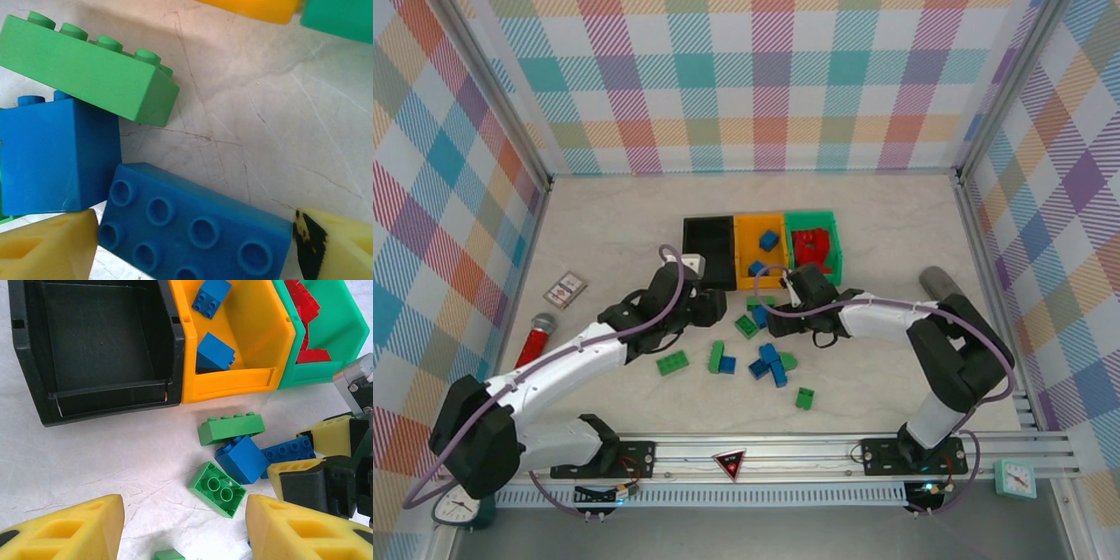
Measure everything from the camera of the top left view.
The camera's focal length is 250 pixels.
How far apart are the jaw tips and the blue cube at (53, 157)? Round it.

6 centimetres.

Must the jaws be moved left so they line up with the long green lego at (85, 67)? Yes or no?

Yes.

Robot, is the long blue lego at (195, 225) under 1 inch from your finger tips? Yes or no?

Yes.

